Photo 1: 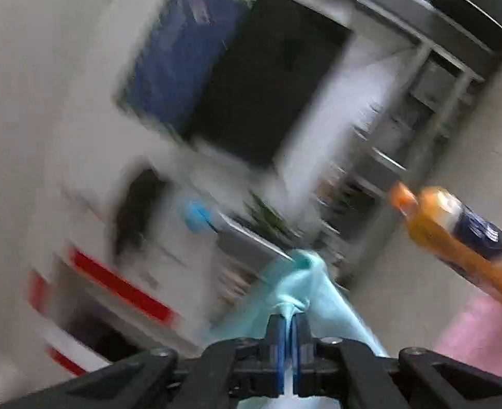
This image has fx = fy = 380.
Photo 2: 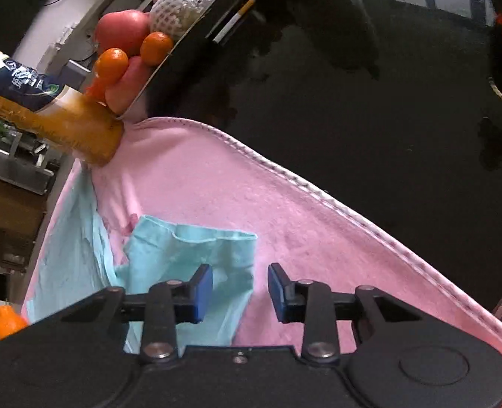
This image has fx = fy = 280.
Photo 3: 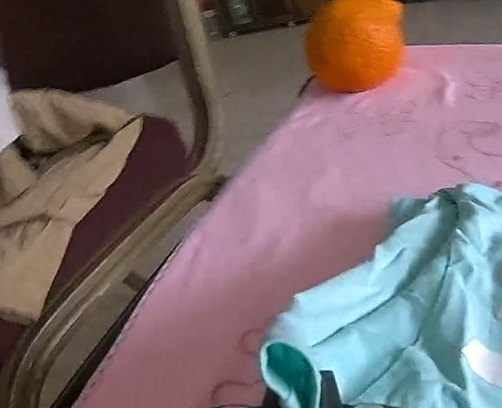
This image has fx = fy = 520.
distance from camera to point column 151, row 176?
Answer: 0.42 m
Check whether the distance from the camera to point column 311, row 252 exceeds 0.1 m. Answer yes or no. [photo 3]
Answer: yes
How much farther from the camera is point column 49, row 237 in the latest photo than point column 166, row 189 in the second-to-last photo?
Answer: 0.08 m
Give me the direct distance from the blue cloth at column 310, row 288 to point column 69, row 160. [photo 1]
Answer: 3.05 m
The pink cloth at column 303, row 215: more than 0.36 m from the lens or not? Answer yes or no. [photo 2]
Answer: no
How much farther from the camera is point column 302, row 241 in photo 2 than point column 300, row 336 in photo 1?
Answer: 0.05 m
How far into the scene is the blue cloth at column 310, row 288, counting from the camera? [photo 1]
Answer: 0.15 m
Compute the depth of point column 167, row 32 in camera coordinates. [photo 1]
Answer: 2.40 m
